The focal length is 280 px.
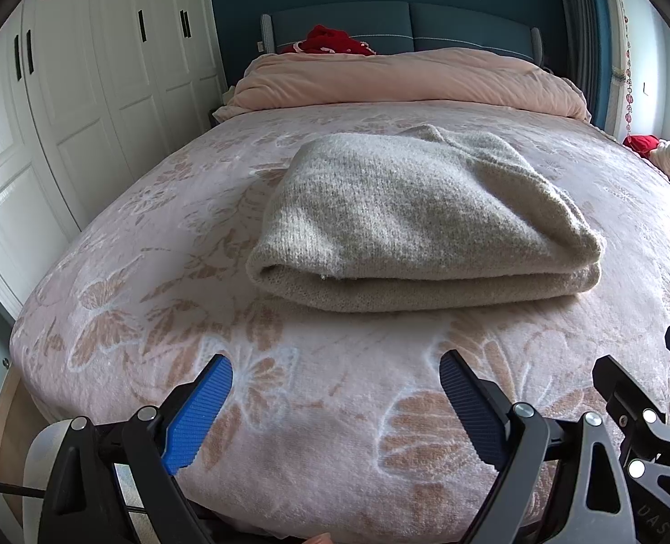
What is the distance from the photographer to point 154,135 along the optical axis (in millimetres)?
1028

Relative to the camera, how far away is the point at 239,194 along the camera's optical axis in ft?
1.03

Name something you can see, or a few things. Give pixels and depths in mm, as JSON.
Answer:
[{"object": "beige knitted sweater", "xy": [417, 221], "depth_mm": 153}, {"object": "pink duvet", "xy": [408, 81], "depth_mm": 779}, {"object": "pink butterfly-patterned bedspread", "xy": [335, 388], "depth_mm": 135}]

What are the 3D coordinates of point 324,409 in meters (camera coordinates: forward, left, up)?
(0.127, 0.005, -0.068)

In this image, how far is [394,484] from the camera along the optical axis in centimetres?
9.5

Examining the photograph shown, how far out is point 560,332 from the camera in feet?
0.45

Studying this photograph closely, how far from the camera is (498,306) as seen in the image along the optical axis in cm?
15.9

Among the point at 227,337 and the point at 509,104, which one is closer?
the point at 227,337

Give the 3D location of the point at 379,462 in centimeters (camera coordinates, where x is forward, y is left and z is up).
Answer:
(10.4, -2.0, -8.6)

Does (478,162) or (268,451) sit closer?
(268,451)

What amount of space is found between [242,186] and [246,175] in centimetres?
4.0

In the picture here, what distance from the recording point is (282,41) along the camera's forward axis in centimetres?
134.2

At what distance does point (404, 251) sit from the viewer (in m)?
0.14

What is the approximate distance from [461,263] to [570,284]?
96 mm

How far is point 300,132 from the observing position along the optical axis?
514mm

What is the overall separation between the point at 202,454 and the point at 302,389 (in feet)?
0.22

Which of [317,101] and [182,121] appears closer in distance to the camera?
[317,101]

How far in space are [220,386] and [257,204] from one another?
0.23 m
